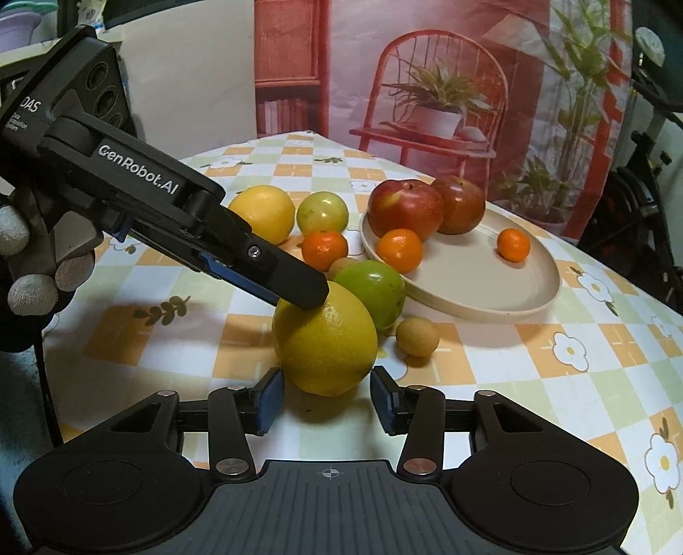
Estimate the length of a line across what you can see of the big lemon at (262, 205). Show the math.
Physical size ≈ 5.5 cm
Opposite edges: (246, 189), (290, 234)
Size in pixels = √((290 - 246)² + (234 - 189)²) = 63 px
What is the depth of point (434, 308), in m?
0.23
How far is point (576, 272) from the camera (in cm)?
28.7
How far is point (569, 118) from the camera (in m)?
0.68
